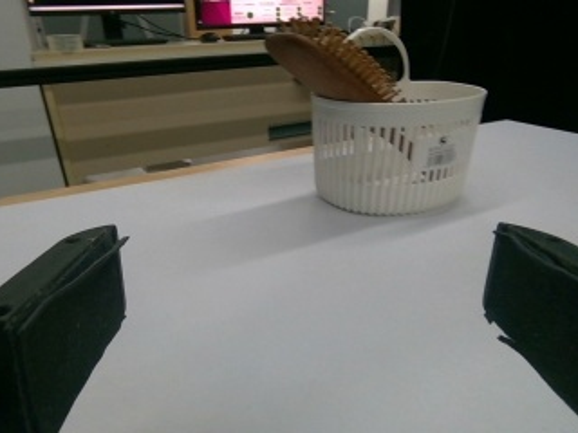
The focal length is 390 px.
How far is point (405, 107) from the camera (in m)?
0.305
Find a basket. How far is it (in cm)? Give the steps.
Location: (391, 148)
Endpoints: (312, 107), (472, 145)
Apparent size = √((472 − 312)² + (145 − 107)²) = 164 px
Actual size ≈ 14.5 cm
Depth = focal length × actual size ÷ apparent size = 390 × 14.5 ÷ 164 = 34.5 cm
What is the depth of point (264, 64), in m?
1.207
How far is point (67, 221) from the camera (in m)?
0.371
